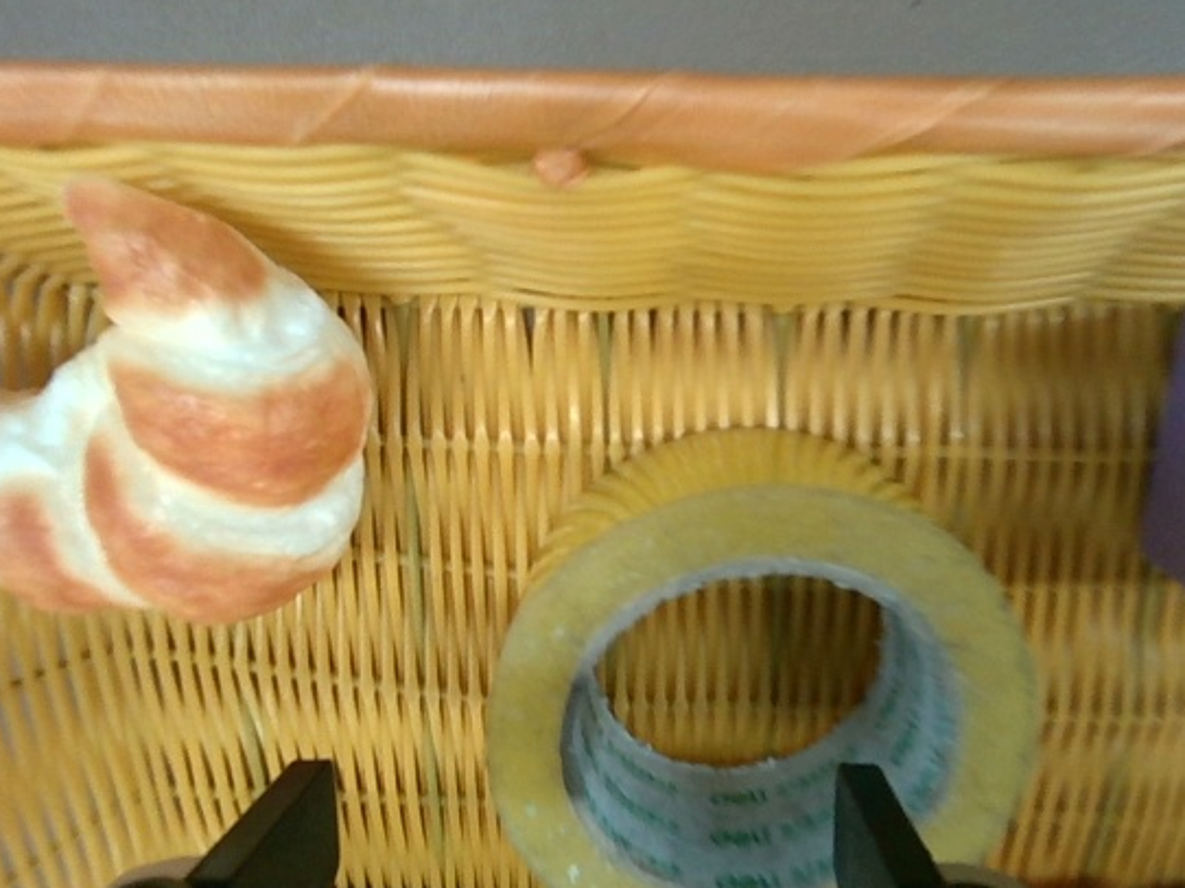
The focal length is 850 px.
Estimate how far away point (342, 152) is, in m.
0.138
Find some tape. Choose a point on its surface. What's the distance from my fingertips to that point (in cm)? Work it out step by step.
Where the fingertips would meet: pixel (585, 813), depth ≈ 16.4 cm
Tape: pixel (691, 860), depth ≈ 19.6 cm
Forward = object depth − fingertip depth = 19.6 − 16.4 = 3.2 cm
Right of the fingertips ≈ 2.3 cm
Down from the fingertips ≈ 2.3 cm
Straight-line distance = √(forward² + right² + down²) = √(3.2² + 2.3² + 2.3²) = 4.6 cm
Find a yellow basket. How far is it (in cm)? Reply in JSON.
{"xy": [584, 270], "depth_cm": 17.8}
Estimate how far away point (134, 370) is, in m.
0.149
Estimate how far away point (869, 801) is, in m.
0.135
